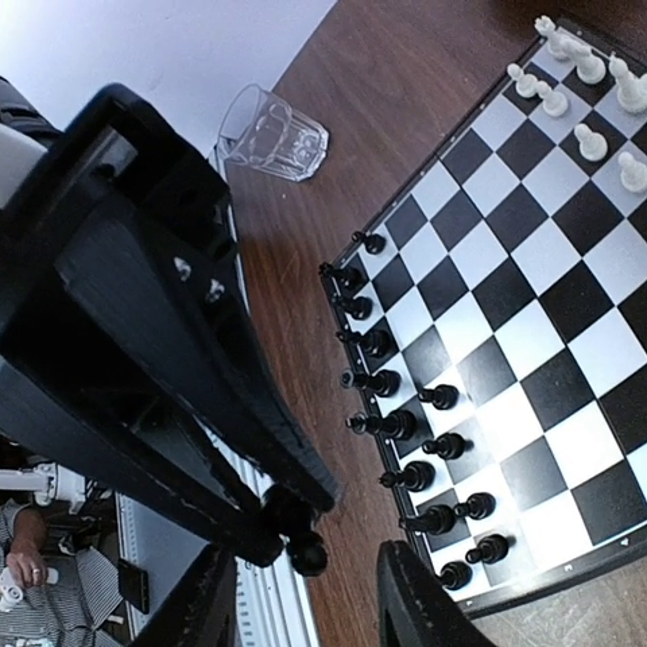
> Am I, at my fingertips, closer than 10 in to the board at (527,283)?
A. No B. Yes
B
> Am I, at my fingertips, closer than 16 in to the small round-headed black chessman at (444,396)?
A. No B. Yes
B
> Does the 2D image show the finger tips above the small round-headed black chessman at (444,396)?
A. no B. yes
A
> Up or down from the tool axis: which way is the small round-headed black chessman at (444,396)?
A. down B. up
A
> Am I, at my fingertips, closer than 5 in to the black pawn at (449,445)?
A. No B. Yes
A
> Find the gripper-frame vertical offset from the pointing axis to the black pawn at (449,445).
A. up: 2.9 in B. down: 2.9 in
B
